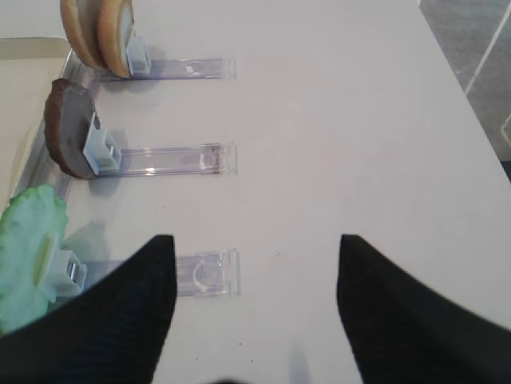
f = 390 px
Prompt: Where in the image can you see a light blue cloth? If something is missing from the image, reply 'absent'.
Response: absent

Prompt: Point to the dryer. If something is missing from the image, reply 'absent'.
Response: absent

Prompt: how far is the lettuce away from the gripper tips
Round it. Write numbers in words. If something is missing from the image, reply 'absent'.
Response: twenty-two centimetres

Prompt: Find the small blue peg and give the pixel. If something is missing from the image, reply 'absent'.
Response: absent

